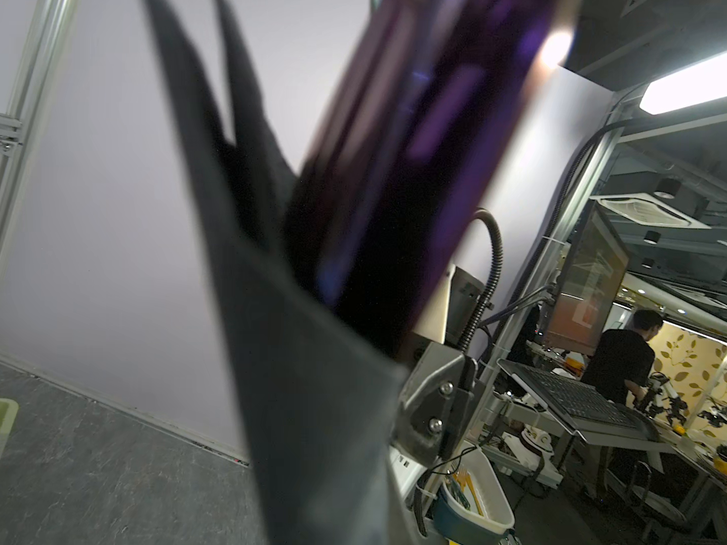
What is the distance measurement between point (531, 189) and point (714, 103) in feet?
0.876

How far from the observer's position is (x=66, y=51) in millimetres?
579

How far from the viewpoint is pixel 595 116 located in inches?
27.49

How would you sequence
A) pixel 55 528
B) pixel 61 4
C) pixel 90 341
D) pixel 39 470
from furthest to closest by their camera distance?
pixel 90 341 → pixel 61 4 → pixel 39 470 → pixel 55 528

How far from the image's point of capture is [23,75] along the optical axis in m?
0.553

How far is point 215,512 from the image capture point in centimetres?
56.9

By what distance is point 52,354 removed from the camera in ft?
2.210

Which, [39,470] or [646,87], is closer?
[39,470]

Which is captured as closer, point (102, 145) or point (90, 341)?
point (102, 145)

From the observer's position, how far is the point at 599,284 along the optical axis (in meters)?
0.699

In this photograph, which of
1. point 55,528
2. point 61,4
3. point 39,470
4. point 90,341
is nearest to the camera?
point 55,528

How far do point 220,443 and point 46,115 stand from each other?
27.25 inches

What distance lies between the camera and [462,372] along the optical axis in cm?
20.6

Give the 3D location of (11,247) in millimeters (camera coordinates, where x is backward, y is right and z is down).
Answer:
(-633, -709, -48)

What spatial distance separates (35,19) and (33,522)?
747 mm

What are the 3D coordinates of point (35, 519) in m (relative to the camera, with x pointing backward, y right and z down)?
(-0.434, -0.435, 0.304)

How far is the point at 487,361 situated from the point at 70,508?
741 mm

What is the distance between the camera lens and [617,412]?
2.645 ft

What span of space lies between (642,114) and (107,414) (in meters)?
1.094

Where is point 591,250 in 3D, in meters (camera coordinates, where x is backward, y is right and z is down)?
(-0.613, 0.385, -0.037)

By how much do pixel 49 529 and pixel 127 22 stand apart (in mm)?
766

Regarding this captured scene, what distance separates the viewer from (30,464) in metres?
0.487

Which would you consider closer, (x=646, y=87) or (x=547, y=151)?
(x=646, y=87)
